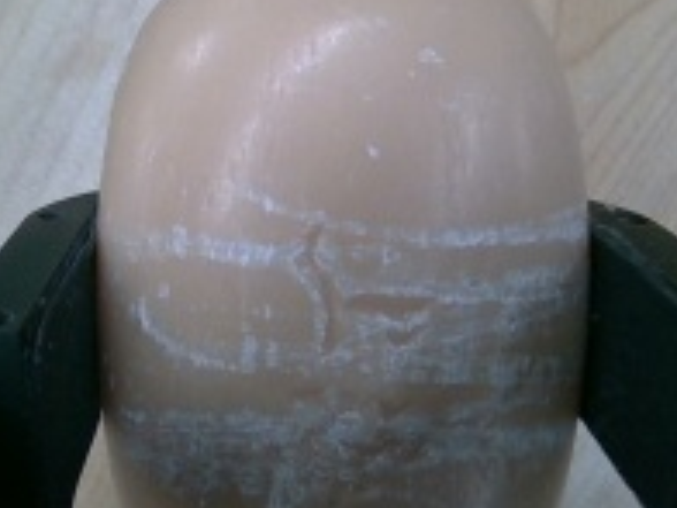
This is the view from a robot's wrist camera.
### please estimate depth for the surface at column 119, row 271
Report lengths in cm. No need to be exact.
approximately 7 cm

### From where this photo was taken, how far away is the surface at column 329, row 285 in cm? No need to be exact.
approximately 7 cm

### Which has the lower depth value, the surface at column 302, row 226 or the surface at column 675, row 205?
the surface at column 302, row 226

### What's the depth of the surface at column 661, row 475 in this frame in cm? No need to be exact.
approximately 7 cm

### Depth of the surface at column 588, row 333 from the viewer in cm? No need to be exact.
approximately 8 cm

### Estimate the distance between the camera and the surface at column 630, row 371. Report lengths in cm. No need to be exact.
approximately 8 cm

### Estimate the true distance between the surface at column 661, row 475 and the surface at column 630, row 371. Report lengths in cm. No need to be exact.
approximately 1 cm

